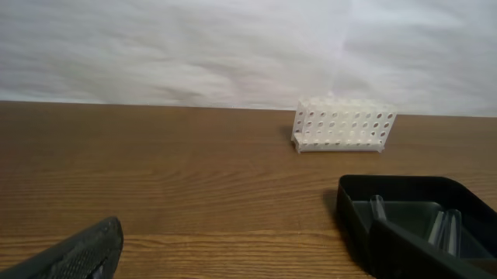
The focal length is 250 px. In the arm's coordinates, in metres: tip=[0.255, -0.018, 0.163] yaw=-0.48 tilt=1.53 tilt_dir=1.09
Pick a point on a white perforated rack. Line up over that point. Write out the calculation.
White perforated rack: pixel (338, 124)
Spot straight below the gripper: below the picture
Offset right in the picture ≈ 0.173 m
Offset up in the picture ≈ 0.355 m
Picture right, in the arm's axes = (cos(yaw), sin(yaw)) = (cos(-0.48), sin(-0.48)) = (0.887, -0.462)
Picture up, in the arm's axes = (-sin(yaw), cos(yaw)) = (0.462, 0.887)
Move = offset right × picture right + offset up × picture up = 0.173 × (0.887, -0.462) + 0.355 × (0.462, 0.887) = (0.317, 0.235) m
Target = tip + move = (0.255, -0.018) + (0.317, 0.235) = (0.572, 0.217) m
Length of the move = √(0.317² + 0.235²) = 0.395 m
Already lined up (within 0.02 m)? 0.395 ≥ 0.02, so no
